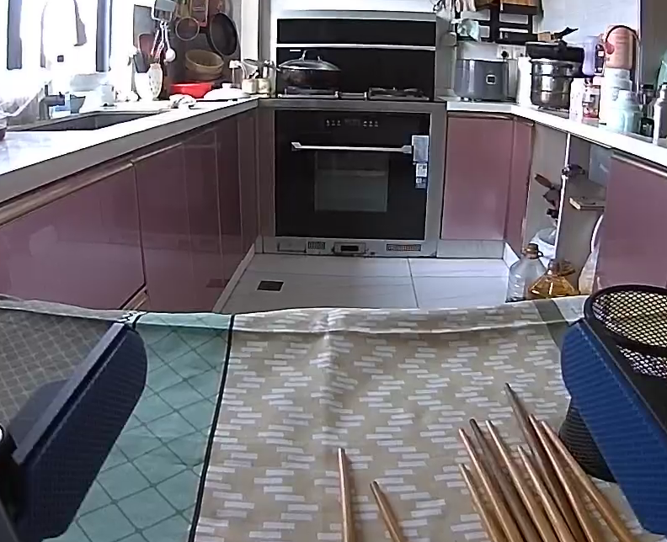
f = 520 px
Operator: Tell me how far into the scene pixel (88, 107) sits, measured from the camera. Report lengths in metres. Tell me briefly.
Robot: Roughly 1.72 metres from the viewpoint.
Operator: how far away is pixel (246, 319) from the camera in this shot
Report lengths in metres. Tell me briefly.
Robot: Somewhere near 0.44 metres.
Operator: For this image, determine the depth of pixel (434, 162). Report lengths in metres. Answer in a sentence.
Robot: Its depth is about 2.45 metres.
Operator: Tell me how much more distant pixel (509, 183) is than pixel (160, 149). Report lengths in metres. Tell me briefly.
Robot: Roughly 1.20 metres farther from the camera.
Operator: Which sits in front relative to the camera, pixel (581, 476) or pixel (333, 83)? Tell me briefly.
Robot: Pixel (581, 476), by the look of it.
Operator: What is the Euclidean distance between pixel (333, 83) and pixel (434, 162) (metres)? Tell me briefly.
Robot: Best guess: 0.68 metres.
